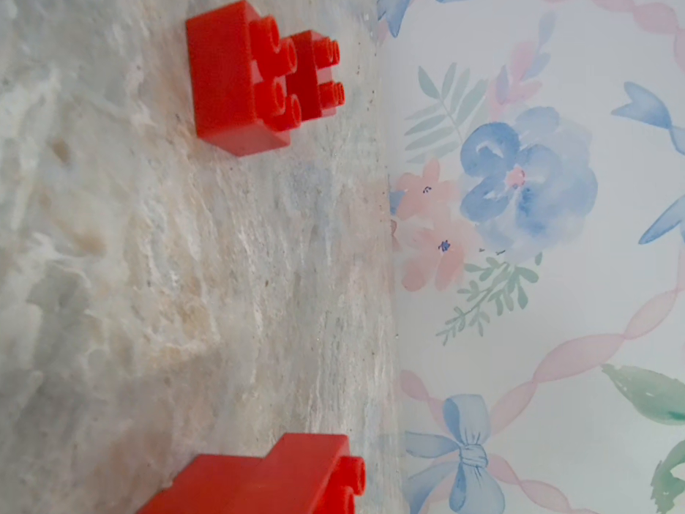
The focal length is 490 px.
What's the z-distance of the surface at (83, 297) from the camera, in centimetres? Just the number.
9.0
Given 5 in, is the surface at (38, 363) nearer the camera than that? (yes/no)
yes
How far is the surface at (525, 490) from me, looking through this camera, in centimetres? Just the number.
59.6
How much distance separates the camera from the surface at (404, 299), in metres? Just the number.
0.632
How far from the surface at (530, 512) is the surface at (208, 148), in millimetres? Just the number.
598
